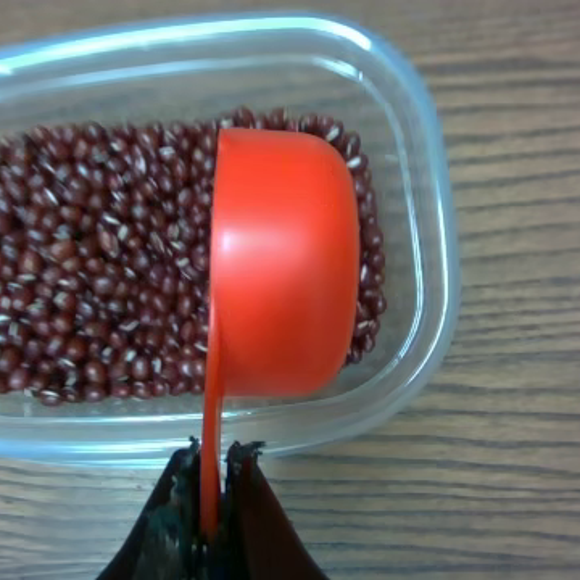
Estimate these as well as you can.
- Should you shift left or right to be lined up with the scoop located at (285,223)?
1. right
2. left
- 1
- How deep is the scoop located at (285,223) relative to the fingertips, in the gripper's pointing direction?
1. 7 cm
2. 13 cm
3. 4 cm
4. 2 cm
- 4
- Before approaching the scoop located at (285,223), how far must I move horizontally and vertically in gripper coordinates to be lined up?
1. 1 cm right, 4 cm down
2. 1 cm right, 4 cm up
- 2
